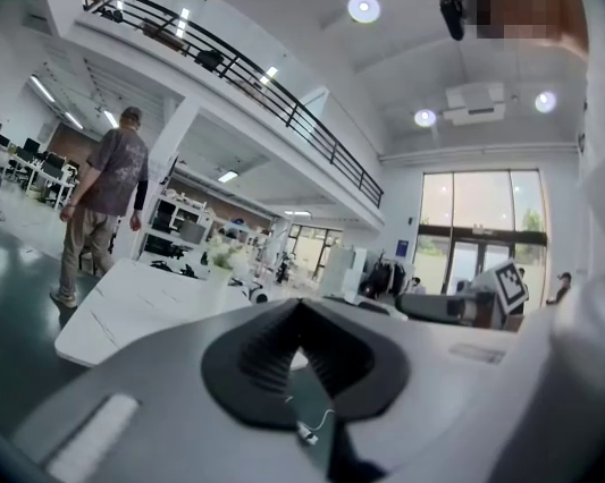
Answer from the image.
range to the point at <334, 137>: 325.3 centimeters
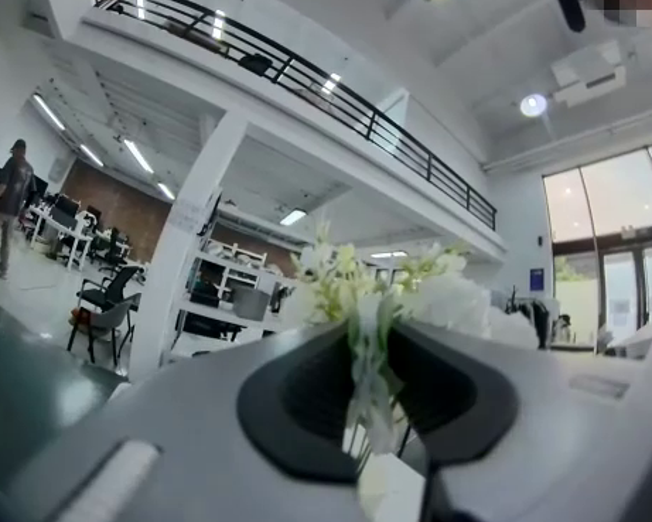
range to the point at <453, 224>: 287.6 centimeters
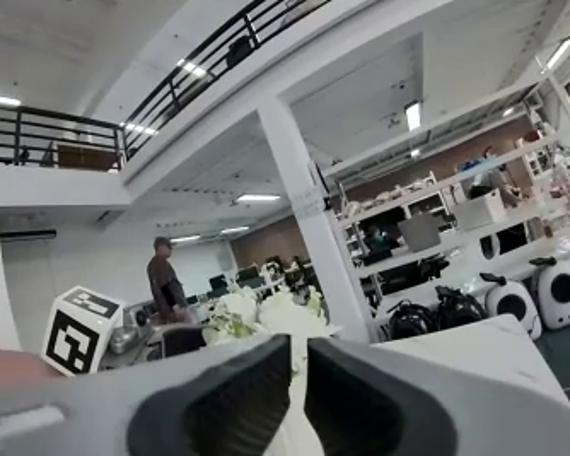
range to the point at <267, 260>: 611.3 centimeters
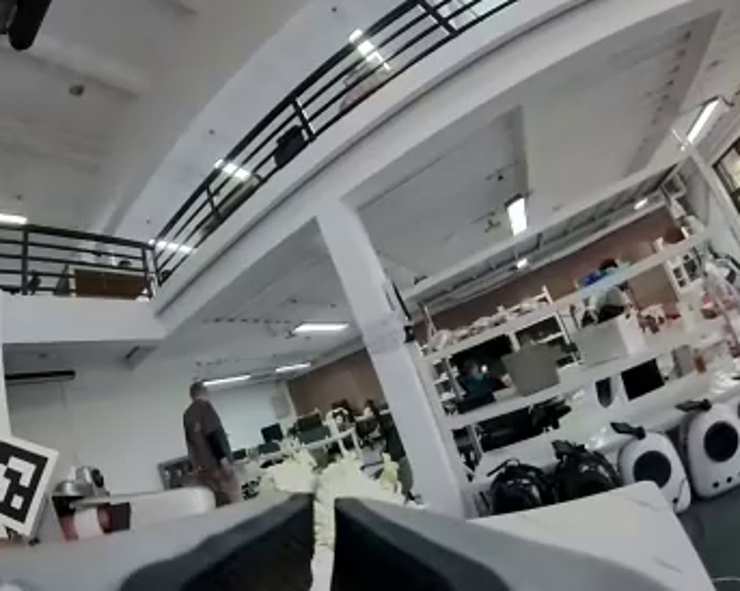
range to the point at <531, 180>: 312.4 centimeters
